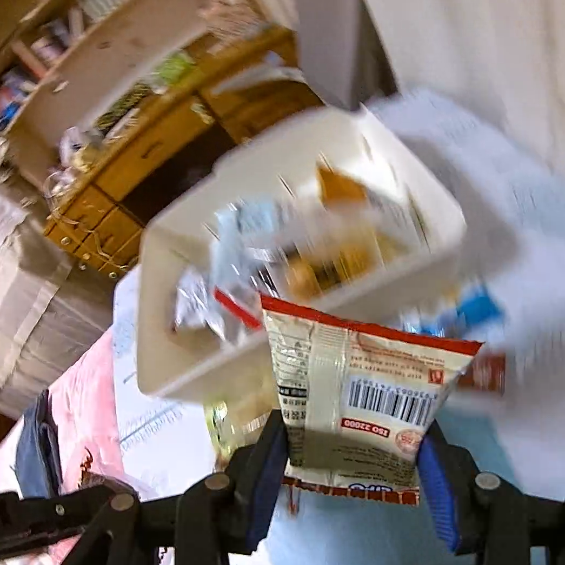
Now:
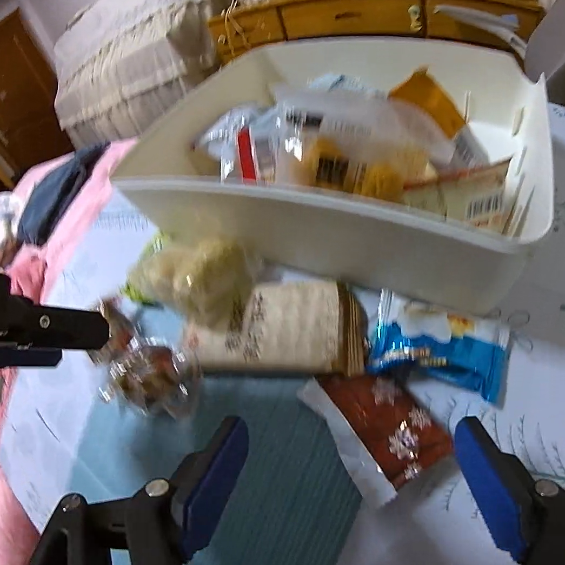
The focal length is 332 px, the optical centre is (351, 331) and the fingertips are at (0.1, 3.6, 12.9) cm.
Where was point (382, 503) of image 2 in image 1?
[503, 407]
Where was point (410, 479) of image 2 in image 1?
[502, 382]
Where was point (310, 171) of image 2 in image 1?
[310, 286]
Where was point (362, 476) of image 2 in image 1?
[480, 406]
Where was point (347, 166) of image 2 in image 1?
[334, 266]
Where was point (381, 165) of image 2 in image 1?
[351, 250]
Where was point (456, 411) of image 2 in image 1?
[491, 338]
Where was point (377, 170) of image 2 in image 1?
[352, 255]
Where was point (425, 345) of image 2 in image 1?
[449, 320]
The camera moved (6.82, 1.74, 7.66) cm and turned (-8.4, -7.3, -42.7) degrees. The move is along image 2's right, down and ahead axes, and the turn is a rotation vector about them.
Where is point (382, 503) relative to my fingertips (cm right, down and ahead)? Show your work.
In image 1: (503, 407)
Lens distortion: too large to triangulate
Depth by eye ≈ 15.7 cm
Right of the camera ≈ 1.6 cm
Down from the camera ≈ 9.0 cm
Offset = (right, down, depth) - fingertips = (1.6, 9.0, 15.7) - (0.1, 3.6, 12.9) = (1.5, 5.4, 2.8) cm
Is that point where the fingertips would close? no
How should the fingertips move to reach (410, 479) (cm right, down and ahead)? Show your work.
In image 1: (502, 382)
Lens distortion: large, but it has little effect on this depth
Corrected for the turn = (502, 382) rotated by (8.4, 7.3, 42.7) degrees = (485, 444)
Disparity in x = 485 - 410 = 75 px
Pixels from centre = 485 - 351 = 134 px
Depth = (focal length × move right - pixels from centre × move ahead) / disparity = (332 × 6.82 - 134 × 7.66) / 75 = (2264.24 - 1026.44) / 75 = 1237.8 / 75 = 16.5 cm
Right of the camera ≈ 3.2 cm
Down from the camera ≈ 7.9 cm
Offset = (right, down, depth) - fingertips = (3.2, 7.9, 16.5) - (0.1, 3.6, 12.9) = (3.1, 4.3, 3.6) cm
Is that point where the fingertips would close? no
